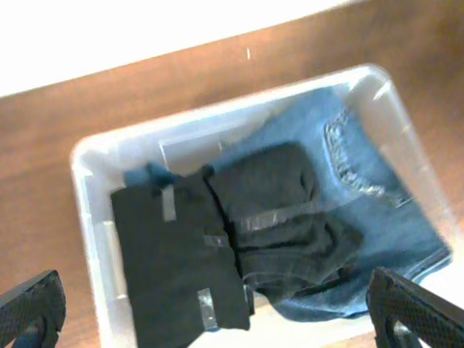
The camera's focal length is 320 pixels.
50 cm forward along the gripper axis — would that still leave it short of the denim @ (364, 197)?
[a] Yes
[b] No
b
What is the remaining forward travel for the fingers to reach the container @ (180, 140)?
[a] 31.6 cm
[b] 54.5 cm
a
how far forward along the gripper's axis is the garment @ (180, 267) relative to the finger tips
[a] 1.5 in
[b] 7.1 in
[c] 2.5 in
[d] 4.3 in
b
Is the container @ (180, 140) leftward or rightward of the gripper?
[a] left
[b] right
a
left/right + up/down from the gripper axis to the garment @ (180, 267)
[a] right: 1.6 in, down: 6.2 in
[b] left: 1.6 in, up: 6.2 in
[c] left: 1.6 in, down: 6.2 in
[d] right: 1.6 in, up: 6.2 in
c
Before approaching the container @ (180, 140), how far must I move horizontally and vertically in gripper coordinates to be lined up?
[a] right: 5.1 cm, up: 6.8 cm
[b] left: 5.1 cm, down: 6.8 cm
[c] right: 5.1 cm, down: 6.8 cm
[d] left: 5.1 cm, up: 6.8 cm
b
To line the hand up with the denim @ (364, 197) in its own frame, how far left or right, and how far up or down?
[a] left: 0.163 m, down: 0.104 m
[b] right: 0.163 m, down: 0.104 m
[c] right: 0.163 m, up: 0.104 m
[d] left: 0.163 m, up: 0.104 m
b
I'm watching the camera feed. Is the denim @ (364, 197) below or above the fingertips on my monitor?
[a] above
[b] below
a
